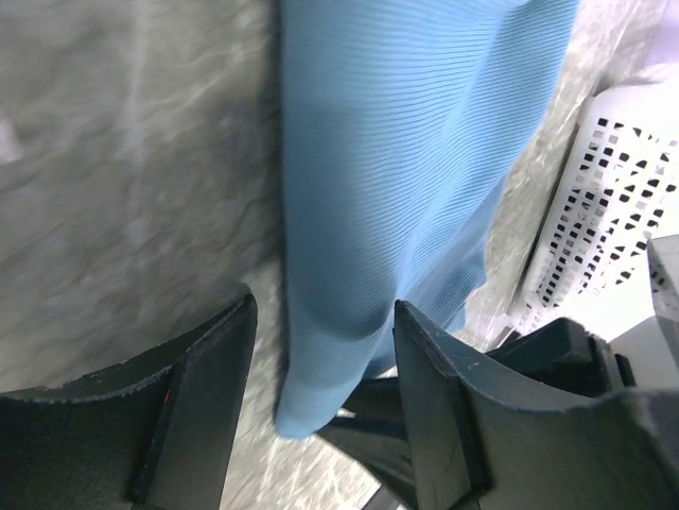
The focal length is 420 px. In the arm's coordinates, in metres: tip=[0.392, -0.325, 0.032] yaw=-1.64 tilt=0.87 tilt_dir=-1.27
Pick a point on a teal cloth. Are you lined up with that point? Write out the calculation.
Teal cloth: pixel (416, 101)
Going straight down, the gripper lands at: (321, 307)
Error right in the image: about 0.025 m
Error up in the image: about 0.069 m
Image right, in the arm's axes = (cos(yaw), sin(yaw)) = (cos(-1.64), sin(-1.64)) = (-0.069, -0.998)
Image up, in the arm's axes = (-sin(yaw), cos(yaw)) = (0.998, -0.069)
Move = error right * image right + error up * image up = 0.025 * (-0.069, -0.998) + 0.069 * (0.998, -0.069) = (0.067, -0.030) m
Goal = tip + move = (0.392, -0.325) + (0.067, -0.030) = (0.459, -0.355) m
Distance to move = sqrt(0.067^2 + (-0.030)^2) = 0.073 m
Lined up (within 0.02 m)? 0.073 >= 0.02, so no
